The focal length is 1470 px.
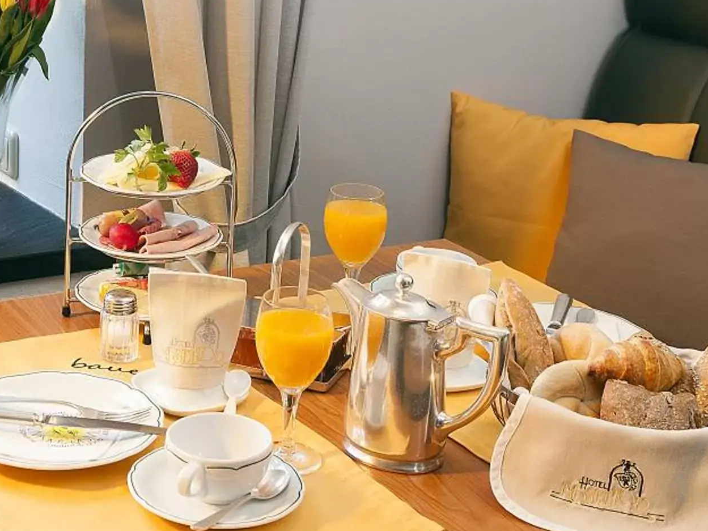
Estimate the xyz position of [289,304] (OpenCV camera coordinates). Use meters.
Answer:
(-0.06, 0.04, 1.45)

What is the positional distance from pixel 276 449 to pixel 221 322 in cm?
14

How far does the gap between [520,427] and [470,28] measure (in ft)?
4.45

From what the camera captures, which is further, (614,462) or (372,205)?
(372,205)

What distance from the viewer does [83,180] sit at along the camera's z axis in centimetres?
193

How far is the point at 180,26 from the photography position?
6.68 ft

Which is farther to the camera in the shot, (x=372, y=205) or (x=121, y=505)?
(x=372, y=205)

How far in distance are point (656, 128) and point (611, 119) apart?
19 cm

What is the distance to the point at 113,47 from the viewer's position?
2128 millimetres

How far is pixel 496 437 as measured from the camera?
59.3 inches

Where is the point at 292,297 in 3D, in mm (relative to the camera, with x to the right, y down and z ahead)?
(-70, 36, 1669)

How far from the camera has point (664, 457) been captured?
1.37 metres

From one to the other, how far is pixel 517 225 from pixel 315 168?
0.35 m

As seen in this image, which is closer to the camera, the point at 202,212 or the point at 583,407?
the point at 583,407

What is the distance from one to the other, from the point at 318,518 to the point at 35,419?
284mm

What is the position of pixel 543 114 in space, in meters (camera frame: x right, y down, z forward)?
(0.35, -0.28, 2.76)

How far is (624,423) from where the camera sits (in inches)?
54.5

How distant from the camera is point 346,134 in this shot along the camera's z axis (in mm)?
2514

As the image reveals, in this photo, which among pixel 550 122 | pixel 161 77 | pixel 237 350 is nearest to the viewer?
pixel 237 350

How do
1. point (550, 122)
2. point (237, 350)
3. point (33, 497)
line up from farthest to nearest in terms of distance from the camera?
point (550, 122), point (237, 350), point (33, 497)

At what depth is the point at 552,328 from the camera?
1639mm

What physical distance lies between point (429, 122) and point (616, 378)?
48.6 inches

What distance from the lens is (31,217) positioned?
85.8 inches
